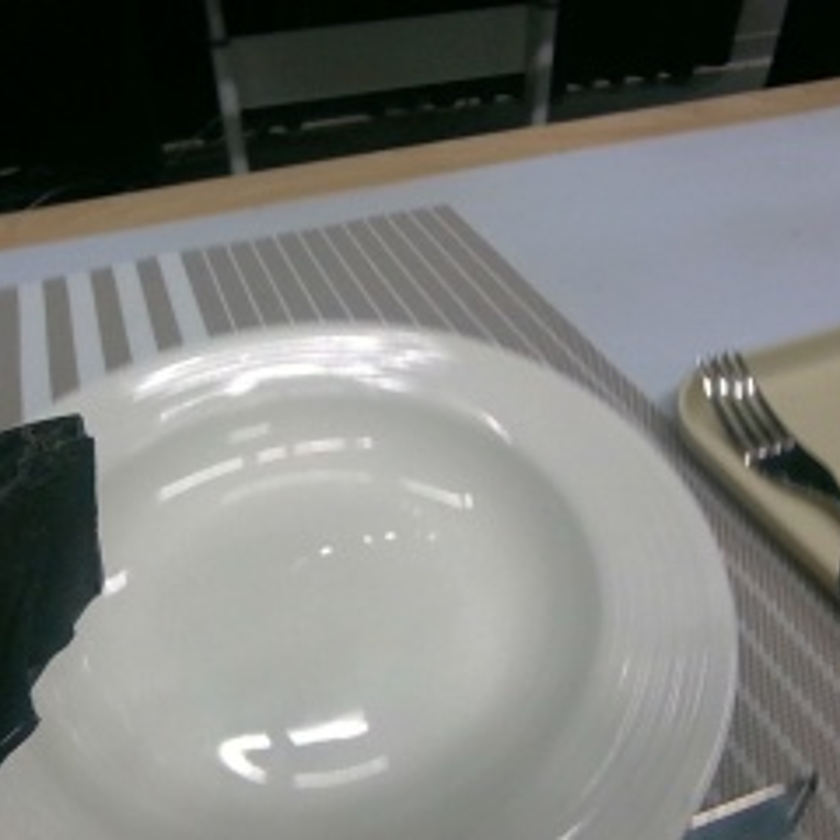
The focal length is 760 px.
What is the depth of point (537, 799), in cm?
15.7
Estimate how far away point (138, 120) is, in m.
1.50
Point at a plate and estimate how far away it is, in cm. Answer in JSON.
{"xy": [400, 649], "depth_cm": 20.9}
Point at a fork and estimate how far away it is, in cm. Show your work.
Location: (771, 453)
Edge pixels: (704, 359), (814, 500)
Apparent span = √((814 − 704)² + (500 − 359)²) = 179 px
True span ≈ 6.7 cm
Depth = focal length × true span / apparent span = 760 × 6.7 / 179 = 28.4 cm
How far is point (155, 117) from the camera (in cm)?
153.3
